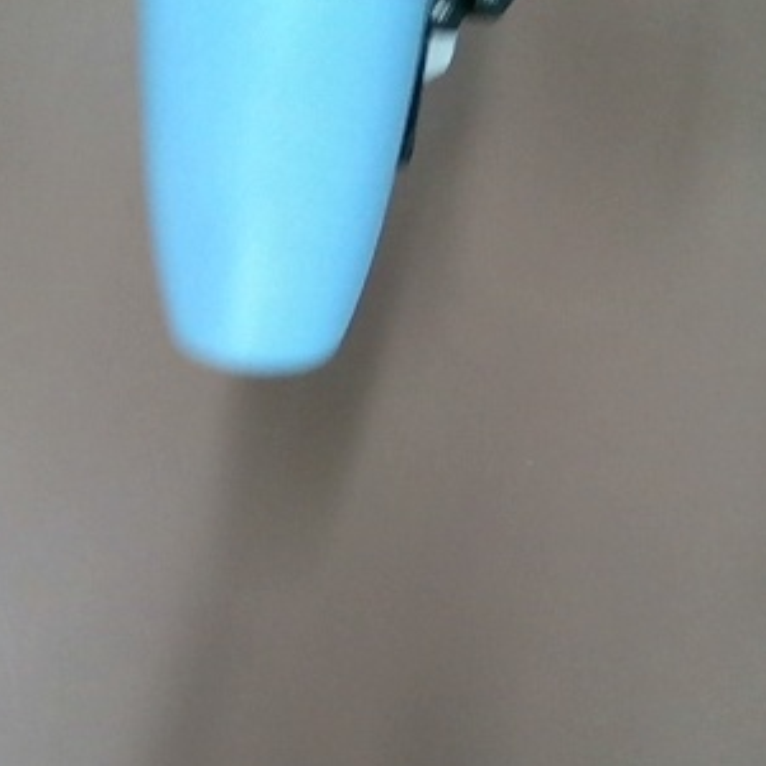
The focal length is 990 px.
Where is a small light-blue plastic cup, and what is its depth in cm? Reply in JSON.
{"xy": [281, 75], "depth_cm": 30.3}
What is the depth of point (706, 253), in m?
0.685
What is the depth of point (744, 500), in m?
0.648
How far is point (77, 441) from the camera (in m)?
0.563
